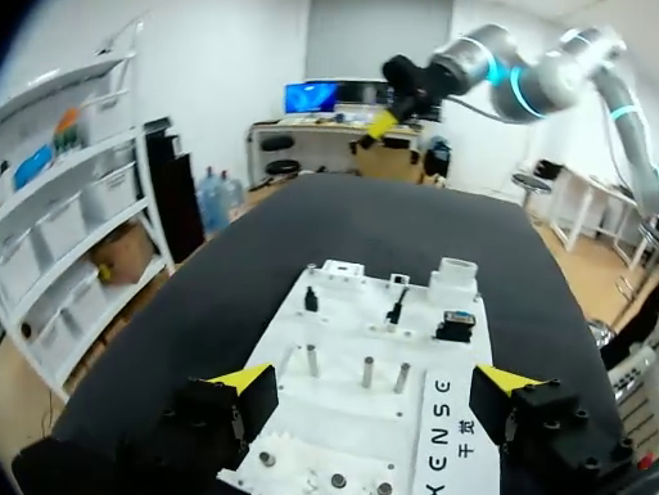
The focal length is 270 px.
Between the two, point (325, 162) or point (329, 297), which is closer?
point (329, 297)

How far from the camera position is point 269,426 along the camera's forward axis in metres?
0.19

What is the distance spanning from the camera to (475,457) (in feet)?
0.48

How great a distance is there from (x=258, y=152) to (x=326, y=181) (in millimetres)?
2057

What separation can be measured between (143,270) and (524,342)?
1.78 m

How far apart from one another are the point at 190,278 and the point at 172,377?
0.611ft

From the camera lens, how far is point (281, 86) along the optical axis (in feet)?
8.47

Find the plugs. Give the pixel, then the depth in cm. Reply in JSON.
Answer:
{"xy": [396, 309], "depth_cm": 31.2}

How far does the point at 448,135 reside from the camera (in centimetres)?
242.6

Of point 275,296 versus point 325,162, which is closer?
point 275,296

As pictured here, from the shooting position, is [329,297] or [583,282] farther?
[583,282]

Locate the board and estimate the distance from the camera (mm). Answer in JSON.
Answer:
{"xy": [347, 323], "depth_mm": 300}

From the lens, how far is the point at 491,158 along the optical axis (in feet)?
7.64

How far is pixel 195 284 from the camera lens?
0.38 meters

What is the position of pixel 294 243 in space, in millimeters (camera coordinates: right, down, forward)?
(-61, -7, 474)

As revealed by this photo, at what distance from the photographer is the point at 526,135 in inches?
80.85

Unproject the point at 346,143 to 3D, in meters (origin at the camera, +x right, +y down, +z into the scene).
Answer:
(0.136, -1.012, 2.497)

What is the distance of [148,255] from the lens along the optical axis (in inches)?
56.55

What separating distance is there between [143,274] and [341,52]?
2882 millimetres
